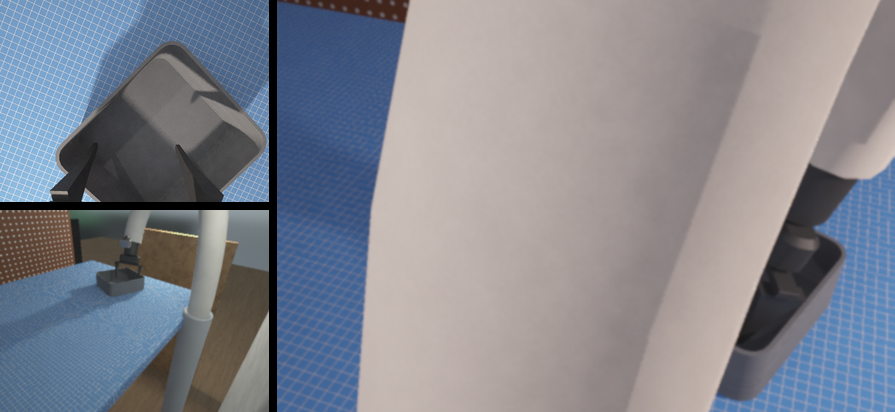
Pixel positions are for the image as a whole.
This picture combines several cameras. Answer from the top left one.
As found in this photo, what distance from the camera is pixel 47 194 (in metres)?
0.174

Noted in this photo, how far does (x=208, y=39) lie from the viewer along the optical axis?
167 mm

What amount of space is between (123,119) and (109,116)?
0.017 m

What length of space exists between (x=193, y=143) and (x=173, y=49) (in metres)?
0.119

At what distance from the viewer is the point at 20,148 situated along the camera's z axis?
0.552ft

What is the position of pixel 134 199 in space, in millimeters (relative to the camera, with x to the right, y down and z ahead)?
(0, 122, 168)

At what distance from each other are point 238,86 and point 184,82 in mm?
72

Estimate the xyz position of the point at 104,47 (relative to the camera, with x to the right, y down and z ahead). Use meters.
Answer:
(-0.037, -0.065, 0.163)

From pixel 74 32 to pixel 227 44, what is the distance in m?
0.188

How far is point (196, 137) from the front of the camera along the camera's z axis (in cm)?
17.3

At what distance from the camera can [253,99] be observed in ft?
0.574

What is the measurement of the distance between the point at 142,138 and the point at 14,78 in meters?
0.171

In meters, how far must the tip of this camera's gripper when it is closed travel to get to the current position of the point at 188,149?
0.075

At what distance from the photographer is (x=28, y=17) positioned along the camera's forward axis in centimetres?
15.8

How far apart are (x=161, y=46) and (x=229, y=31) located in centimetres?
11.5

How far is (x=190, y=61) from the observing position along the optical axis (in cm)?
12.4

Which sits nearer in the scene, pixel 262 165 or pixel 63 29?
pixel 63 29

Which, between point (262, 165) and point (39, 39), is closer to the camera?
point (39, 39)

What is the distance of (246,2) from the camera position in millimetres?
166

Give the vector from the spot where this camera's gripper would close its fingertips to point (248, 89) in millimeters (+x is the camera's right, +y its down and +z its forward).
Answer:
(145, -62, 30)

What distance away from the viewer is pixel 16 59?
16.1cm

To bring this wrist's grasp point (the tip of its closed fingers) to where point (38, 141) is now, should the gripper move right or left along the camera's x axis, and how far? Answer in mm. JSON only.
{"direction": "left", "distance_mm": 122}

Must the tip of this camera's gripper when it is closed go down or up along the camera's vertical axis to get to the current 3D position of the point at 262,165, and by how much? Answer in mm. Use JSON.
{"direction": "down", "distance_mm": 39}

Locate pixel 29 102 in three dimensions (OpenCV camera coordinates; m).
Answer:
(-0.128, 0.002, 0.165)
